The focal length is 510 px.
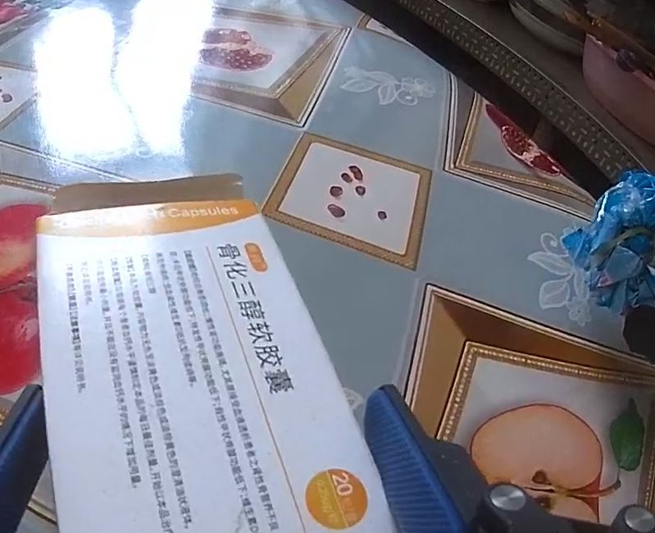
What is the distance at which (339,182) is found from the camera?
0.230 meters

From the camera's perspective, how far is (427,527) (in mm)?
83

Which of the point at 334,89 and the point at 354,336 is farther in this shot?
the point at 334,89

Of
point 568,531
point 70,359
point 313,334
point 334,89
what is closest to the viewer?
point 568,531

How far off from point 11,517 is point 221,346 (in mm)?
61

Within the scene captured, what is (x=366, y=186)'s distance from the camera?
9.13 inches

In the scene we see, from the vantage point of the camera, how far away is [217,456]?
9.6cm

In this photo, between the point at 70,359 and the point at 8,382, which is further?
the point at 8,382

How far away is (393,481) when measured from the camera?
0.098m

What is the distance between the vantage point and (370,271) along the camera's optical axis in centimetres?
19.9

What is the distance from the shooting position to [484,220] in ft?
0.768

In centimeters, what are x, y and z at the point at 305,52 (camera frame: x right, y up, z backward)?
(-0.9, 13.7, -30.7)

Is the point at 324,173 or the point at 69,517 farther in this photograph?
the point at 324,173

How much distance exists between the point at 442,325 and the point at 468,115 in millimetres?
155

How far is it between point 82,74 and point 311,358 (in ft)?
0.757

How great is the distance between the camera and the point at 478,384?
0.580ft

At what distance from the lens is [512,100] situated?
0.938 meters

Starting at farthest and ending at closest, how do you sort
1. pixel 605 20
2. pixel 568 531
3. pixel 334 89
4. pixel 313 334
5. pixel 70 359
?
1. pixel 605 20
2. pixel 334 89
3. pixel 313 334
4. pixel 70 359
5. pixel 568 531

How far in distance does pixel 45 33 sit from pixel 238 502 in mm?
330

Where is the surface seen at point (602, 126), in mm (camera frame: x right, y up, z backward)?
(408, 193, -632)

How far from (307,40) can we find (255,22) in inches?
1.72

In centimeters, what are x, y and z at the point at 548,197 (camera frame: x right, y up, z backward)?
(12.2, 3.6, -25.4)

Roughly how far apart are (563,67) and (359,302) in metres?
0.747
